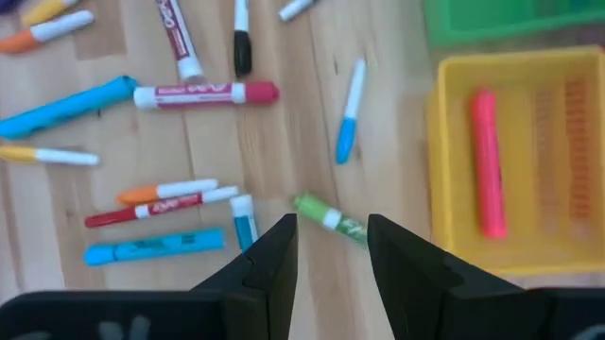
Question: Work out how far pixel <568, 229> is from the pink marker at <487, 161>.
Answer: About 7.9 cm apart.

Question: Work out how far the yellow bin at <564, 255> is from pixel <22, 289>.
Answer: About 45.7 cm apart.

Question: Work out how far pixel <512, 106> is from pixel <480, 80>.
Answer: About 5.2 cm apart.

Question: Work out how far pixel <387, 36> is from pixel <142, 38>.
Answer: About 21.6 cm apart.

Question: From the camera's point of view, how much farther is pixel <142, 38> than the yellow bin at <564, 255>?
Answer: I'd say 4.1 cm.

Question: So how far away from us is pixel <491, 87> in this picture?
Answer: It's roughly 24.6 cm from the lens.

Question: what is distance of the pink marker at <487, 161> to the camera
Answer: 24.8 cm.

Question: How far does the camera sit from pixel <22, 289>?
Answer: Roughly 27.6 cm from the viewpoint.

